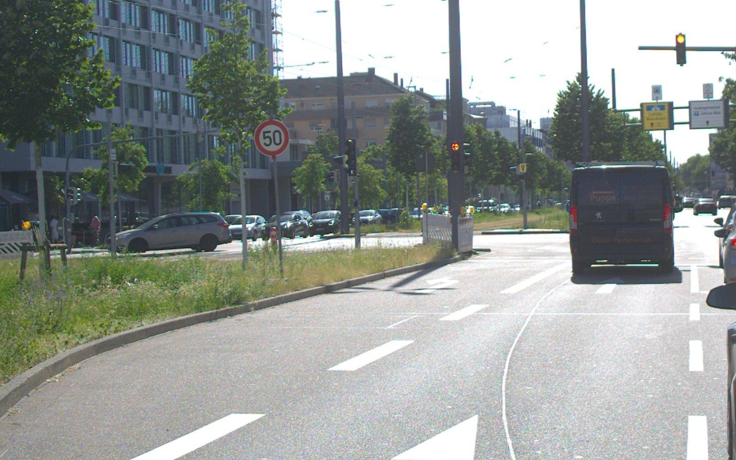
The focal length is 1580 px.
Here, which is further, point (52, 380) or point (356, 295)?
point (356, 295)

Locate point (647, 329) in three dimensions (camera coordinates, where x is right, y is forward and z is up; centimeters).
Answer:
(329, 1857, -116)

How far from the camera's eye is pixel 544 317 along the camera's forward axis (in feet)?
66.7

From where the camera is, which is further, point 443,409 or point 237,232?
point 237,232

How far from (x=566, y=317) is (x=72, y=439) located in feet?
36.3

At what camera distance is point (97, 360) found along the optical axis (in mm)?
15218

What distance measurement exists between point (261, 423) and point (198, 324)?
833 centimetres

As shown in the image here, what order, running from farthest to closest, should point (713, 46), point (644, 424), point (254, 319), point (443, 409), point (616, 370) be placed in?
point (713, 46) > point (254, 319) > point (616, 370) > point (443, 409) > point (644, 424)

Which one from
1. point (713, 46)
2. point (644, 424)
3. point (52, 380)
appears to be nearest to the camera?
point (644, 424)

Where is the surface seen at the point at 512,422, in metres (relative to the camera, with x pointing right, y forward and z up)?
(1.00, 10.88, -1.32)

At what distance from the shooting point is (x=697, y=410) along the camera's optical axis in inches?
448

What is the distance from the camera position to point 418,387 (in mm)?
12927

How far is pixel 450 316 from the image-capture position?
2051 cm

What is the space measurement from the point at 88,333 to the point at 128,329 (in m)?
0.70

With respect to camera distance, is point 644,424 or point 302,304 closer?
point 644,424

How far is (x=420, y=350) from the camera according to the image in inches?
632

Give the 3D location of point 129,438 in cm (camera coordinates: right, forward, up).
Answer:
(-156, 1035, -135)

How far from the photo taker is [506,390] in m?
12.7

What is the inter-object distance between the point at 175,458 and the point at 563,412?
3162mm

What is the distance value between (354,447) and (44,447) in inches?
76.8

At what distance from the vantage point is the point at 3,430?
10.7m

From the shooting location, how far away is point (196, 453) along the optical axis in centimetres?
968

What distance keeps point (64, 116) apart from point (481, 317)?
7.15 meters
